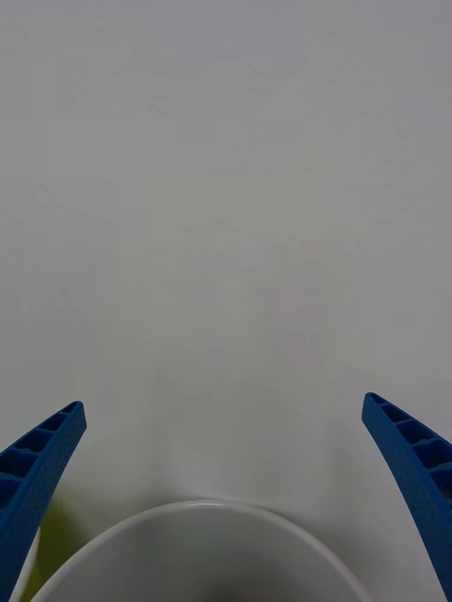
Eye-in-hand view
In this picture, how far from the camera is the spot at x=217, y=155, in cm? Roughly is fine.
Around 20 cm.
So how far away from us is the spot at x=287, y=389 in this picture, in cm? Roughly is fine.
About 22 cm.
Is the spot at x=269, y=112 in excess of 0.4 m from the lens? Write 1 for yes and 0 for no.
0
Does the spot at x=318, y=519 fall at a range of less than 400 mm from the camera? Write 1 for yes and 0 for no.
1
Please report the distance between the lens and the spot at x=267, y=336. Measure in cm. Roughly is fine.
About 22 cm from the camera.
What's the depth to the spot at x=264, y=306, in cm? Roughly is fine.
The depth is 21 cm.
